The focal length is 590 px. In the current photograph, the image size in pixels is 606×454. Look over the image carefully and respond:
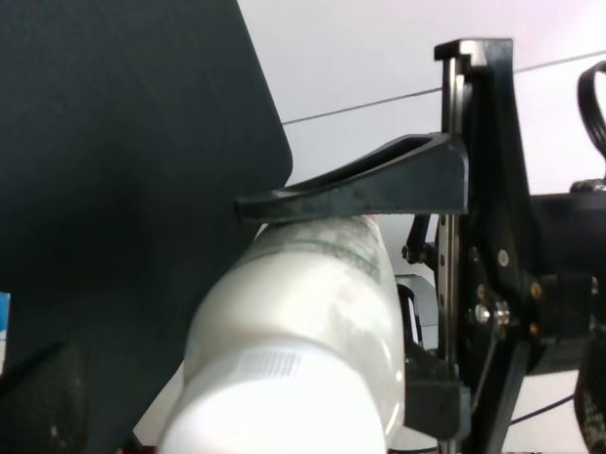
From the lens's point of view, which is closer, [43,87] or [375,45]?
[43,87]

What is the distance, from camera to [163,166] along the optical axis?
0.440 m

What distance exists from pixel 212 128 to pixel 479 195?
34.6 centimetres

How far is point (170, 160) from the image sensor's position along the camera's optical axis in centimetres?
44.7

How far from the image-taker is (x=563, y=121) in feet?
1.765

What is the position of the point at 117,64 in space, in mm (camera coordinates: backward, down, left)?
(-406, -110, 125)

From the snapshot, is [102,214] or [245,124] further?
[245,124]

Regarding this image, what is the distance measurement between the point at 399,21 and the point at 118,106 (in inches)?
10.08

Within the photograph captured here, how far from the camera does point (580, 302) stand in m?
0.164

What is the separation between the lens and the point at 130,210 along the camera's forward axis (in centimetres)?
41.0

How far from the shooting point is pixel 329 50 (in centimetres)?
54.4

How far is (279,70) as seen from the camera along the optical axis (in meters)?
0.564

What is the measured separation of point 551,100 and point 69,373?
0.519 meters

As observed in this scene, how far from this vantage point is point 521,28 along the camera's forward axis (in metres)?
0.502

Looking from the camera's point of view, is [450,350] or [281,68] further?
[281,68]

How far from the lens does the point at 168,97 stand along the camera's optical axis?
0.448 metres

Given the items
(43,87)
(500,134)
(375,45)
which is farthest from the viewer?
(375,45)

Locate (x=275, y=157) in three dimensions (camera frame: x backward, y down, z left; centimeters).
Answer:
(-58.5, -6.9, 2.7)

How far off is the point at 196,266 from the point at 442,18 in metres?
0.294

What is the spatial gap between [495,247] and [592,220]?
0.101 ft

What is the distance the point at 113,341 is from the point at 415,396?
26.5 centimetres

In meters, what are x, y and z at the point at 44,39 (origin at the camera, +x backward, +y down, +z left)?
(-0.363, -0.113, 0.155)

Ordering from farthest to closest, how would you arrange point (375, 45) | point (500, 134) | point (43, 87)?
1. point (375, 45)
2. point (43, 87)
3. point (500, 134)
